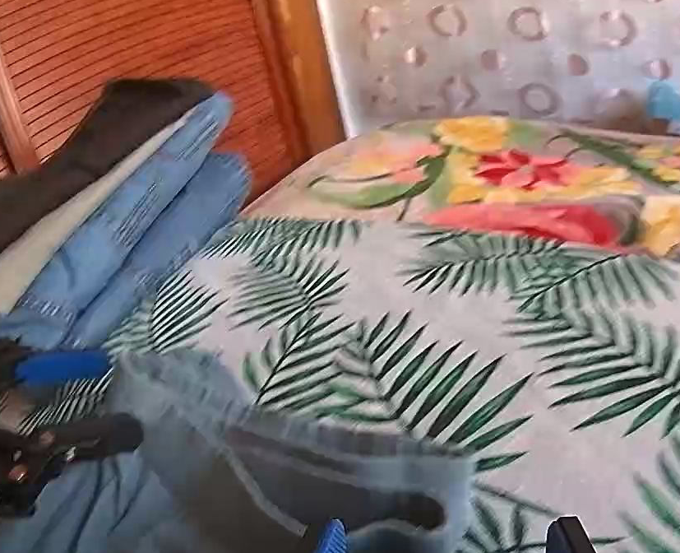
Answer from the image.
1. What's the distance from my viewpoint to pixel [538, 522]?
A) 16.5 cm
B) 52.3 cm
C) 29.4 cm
A
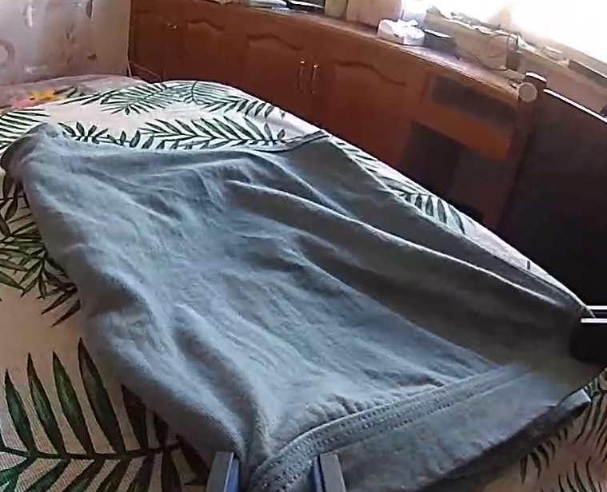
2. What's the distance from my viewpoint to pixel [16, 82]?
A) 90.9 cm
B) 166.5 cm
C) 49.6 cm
B
